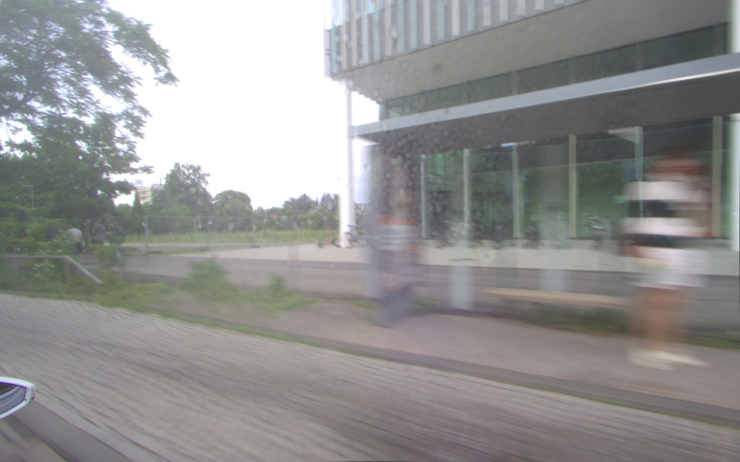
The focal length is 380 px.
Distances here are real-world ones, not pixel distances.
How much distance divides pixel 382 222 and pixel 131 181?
32.5m

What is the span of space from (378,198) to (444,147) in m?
1.35

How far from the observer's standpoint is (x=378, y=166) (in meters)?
4.76

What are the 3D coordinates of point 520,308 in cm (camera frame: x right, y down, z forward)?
(222, 100, 559)

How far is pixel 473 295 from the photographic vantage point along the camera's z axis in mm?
6745

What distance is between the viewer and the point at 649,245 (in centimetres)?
337

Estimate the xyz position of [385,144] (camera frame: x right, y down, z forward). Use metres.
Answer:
(0.20, -1.20, 5.04)

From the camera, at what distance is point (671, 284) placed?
3429 millimetres

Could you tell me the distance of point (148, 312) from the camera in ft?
22.0

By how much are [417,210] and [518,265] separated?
5740 mm

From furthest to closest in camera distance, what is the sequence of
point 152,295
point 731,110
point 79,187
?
point 79,187 > point 152,295 > point 731,110

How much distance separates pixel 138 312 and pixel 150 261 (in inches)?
392

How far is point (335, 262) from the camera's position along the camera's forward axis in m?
12.6

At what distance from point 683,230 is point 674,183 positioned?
0.42 meters

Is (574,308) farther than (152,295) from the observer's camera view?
No

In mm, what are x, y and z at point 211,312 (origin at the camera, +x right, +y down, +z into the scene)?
(-2669, 1199, 6354)

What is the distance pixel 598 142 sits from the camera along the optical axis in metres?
4.60

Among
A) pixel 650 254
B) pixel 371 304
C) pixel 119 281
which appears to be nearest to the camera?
pixel 650 254

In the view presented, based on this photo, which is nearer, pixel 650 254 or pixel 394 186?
pixel 650 254

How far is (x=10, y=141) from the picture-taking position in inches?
853

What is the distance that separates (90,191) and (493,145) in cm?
3431

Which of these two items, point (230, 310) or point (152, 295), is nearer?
point (230, 310)

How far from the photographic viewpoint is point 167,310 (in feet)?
21.0
